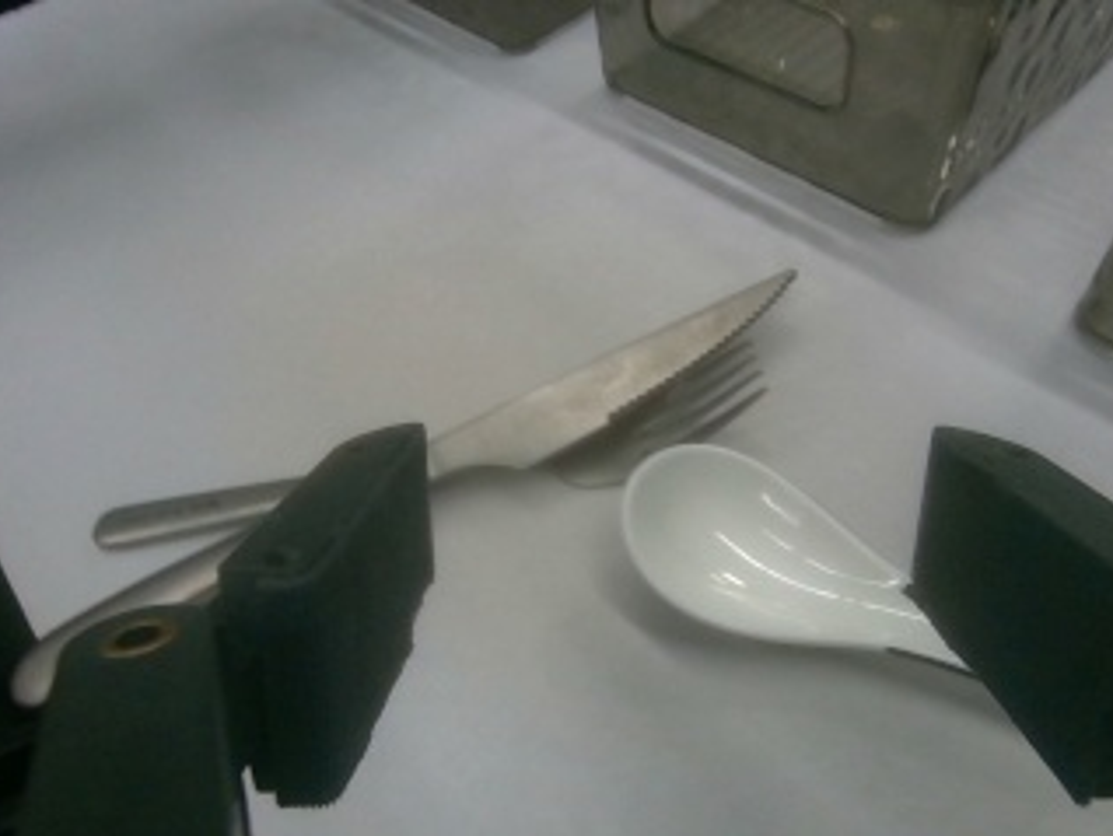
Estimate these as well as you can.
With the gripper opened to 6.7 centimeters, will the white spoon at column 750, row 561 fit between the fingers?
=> Yes
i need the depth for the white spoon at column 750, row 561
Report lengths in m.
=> Approximately 0.176 meters
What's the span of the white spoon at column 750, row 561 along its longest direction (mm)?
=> Approximately 68 millimeters
